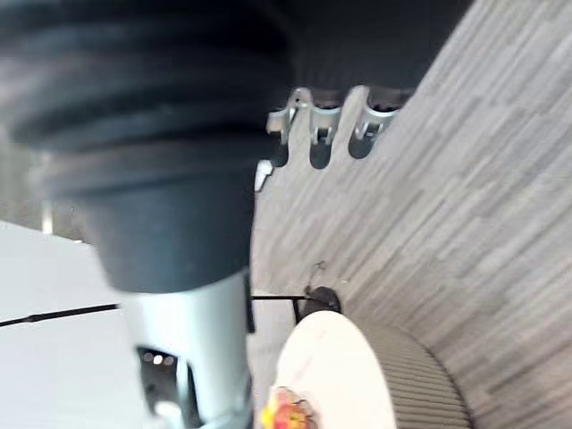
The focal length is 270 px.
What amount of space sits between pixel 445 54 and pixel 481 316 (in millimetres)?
834

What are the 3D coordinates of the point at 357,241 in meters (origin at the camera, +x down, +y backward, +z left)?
(0.067, -1.042, -0.303)

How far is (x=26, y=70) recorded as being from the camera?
0.04 metres

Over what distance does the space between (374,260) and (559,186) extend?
1.640 feet

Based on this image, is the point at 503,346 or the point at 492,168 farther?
the point at 492,168

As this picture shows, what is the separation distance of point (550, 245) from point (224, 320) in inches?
28.65

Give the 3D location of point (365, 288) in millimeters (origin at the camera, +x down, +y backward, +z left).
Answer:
(223, -940, -301)

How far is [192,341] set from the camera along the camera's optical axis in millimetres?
77

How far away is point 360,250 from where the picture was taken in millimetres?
1013

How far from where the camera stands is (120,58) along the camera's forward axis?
4.6cm

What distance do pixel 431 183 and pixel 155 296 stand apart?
0.91 m

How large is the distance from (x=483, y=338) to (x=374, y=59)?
2.417 feet

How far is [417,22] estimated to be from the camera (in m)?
0.06

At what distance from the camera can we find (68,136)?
0.05m

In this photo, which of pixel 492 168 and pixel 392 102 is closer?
pixel 392 102

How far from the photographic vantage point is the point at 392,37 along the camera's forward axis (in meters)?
0.07

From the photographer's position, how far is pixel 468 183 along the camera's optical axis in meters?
0.72

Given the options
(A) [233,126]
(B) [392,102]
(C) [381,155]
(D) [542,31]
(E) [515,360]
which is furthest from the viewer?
(C) [381,155]

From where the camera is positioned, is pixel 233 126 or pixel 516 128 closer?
pixel 233 126

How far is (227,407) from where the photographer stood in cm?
11.0

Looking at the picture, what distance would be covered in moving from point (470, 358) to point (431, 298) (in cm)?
16.0

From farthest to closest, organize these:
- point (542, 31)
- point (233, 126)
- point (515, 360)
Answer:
point (542, 31)
point (515, 360)
point (233, 126)

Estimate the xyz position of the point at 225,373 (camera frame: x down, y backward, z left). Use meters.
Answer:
(0.056, -0.101, 0.020)
